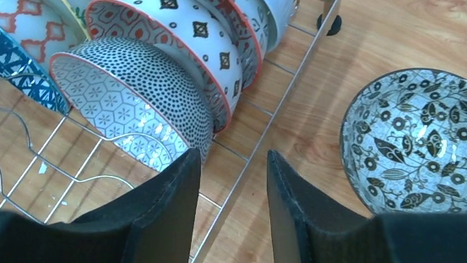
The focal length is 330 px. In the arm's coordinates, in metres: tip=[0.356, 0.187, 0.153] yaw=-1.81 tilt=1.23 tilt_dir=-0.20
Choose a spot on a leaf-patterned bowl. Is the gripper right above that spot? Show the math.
Leaf-patterned bowl: pixel (430, 144)
Going straight down, the gripper lands at: (256, 195)
Offset right in the picture ≈ 0.141 m
Offset up in the picture ≈ 0.037 m
Picture right, in the arm's axes = (cos(yaw), sin(yaw)) = (cos(-1.81), sin(-1.81)) = (-0.237, -0.972)
Picture up, in the arm's axes = (-sin(yaw), cos(yaw)) = (0.972, -0.237)
Move = offset right · picture right + offset up · picture up = 0.141 · (-0.237, -0.972) + 0.037 · (0.972, -0.237) = (0.003, -0.146) m
New position = tip + move = (0.356, 0.187) + (0.003, -0.146) = (0.359, 0.041) m
Distance to move = √(0.003² + (-0.146)²) = 0.146 m
Lined up (within 0.02 m)? 0.146 ≥ 0.02, so no
